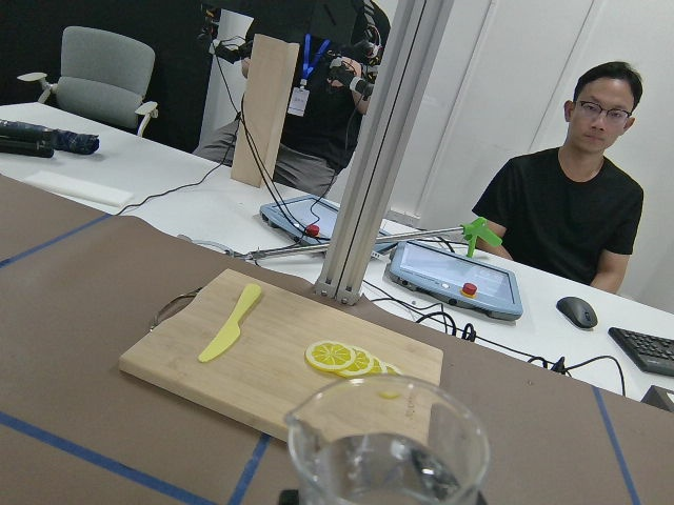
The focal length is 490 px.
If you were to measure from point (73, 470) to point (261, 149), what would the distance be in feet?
3.472

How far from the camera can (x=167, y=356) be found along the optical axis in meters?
0.518

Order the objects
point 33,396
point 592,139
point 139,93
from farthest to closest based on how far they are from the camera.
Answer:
point 139,93, point 592,139, point 33,396

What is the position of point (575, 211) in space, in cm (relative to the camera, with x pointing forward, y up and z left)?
(154.8, 12.4, -75.4)

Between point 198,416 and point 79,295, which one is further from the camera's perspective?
point 79,295

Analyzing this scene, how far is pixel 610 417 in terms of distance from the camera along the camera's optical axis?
0.658m

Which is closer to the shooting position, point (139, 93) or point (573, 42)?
point (573, 42)

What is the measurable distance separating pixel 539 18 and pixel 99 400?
7.888ft

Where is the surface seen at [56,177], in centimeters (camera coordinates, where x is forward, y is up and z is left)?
(110.2, 16.7, 63.9)

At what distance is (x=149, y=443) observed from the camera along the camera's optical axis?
1.442 ft

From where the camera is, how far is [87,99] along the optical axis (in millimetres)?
2401

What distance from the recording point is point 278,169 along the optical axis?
5.234 feet

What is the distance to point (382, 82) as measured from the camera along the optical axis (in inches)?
23.82

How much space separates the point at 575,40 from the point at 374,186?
6.778 feet

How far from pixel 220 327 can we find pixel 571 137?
134.3 cm

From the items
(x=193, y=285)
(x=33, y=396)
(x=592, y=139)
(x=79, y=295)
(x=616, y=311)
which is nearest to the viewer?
(x=33, y=396)

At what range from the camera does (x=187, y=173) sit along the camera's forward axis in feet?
4.420

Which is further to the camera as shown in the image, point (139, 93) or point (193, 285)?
point (139, 93)

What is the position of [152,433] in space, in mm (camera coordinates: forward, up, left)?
(450, -169, 172)

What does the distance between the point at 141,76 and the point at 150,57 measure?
103 millimetres

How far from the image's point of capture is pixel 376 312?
2.370ft

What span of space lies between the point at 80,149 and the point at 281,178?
1.924 ft

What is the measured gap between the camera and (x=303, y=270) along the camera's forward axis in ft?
3.300
